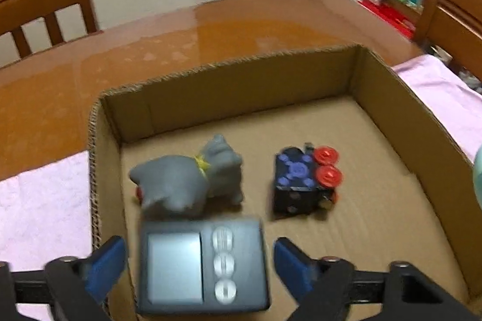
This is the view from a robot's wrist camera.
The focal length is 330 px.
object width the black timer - 5.7cm.
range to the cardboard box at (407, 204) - 22.4cm.
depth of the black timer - 14.2cm.
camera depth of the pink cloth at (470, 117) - 29.1cm.
